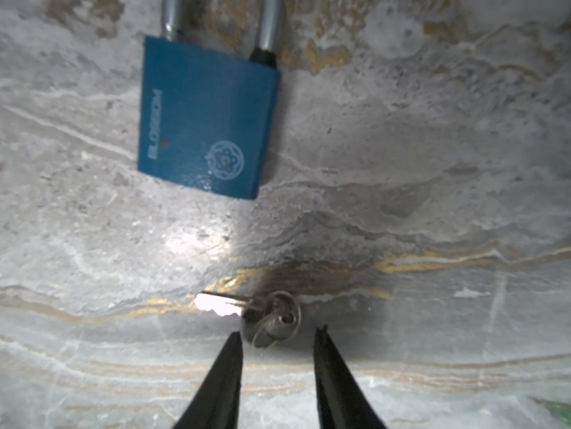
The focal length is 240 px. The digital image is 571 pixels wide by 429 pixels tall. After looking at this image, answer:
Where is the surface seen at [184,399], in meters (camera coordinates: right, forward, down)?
(-0.048, 0.115, 0.083)

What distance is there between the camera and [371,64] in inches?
2.76

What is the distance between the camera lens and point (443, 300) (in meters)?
0.093

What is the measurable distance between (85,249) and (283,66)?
9.8 centimetres

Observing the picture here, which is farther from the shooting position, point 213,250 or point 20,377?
point 20,377

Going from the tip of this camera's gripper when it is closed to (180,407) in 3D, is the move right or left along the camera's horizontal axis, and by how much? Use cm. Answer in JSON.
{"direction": "left", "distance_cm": 4.7}

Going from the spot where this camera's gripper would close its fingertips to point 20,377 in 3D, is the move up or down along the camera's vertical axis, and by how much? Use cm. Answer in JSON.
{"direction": "down", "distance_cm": 2.7}

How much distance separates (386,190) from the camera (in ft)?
0.266

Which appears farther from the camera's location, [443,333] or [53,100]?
[443,333]

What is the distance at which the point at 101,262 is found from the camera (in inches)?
3.72

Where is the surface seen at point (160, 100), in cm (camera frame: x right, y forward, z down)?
(-3.4, 6.3, -2.9)

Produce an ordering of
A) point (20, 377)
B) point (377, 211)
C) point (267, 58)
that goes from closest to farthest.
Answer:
1. point (267, 58)
2. point (377, 211)
3. point (20, 377)

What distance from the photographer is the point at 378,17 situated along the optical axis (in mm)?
67

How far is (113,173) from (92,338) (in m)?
0.075

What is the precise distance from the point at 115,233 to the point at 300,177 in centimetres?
7.3

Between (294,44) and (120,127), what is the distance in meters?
0.062

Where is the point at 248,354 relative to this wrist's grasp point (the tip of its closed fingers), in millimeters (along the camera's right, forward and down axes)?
(-13, 10, 8)

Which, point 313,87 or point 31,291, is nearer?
point 313,87

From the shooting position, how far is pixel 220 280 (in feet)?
0.310

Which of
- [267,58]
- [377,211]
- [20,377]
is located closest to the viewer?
[267,58]

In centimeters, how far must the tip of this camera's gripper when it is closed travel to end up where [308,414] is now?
4.6

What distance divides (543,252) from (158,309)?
145mm

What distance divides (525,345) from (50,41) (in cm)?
19.5

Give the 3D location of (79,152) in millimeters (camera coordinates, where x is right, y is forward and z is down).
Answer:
(-72, 81, -20)

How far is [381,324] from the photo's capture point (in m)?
0.097

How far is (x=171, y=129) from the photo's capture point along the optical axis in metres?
0.065

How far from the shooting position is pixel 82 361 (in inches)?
4.38
